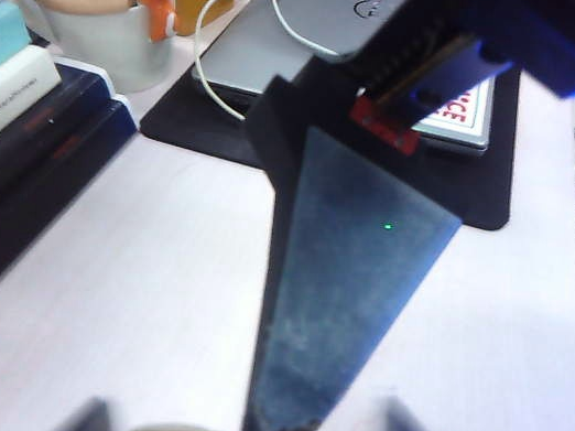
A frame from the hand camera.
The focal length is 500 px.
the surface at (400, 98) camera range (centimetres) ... 12
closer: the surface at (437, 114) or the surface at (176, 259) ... surface at (176, 259)
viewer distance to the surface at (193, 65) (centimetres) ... 42
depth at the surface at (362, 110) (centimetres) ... 12
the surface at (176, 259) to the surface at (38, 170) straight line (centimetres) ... 10
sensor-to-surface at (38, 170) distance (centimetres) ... 30
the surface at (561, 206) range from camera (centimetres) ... 33
